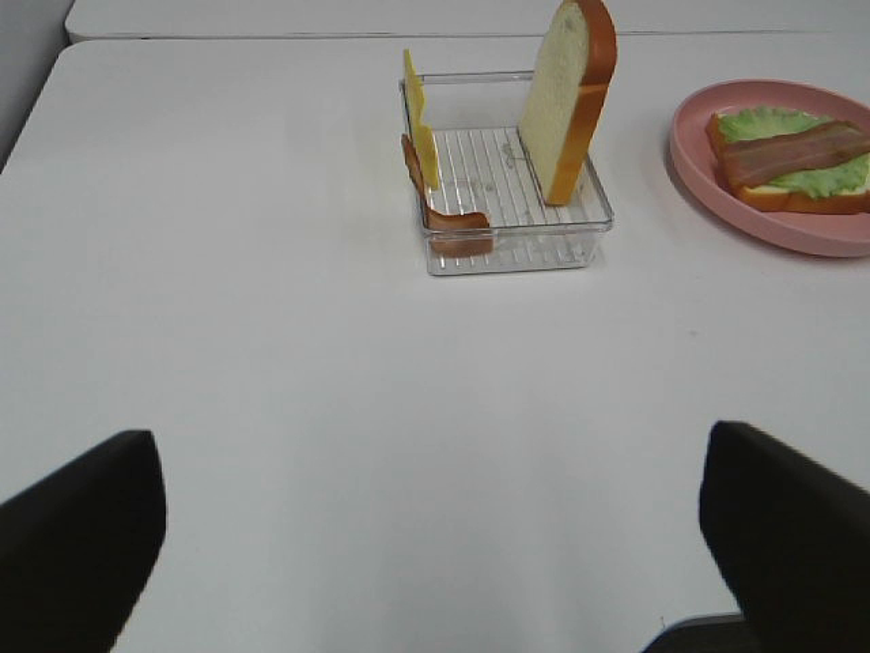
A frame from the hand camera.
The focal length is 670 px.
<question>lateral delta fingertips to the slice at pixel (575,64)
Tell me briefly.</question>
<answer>105 millimeters right or so.</answer>
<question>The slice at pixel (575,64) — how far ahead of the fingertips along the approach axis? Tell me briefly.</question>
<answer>About 392 millimeters, forward only.</answer>
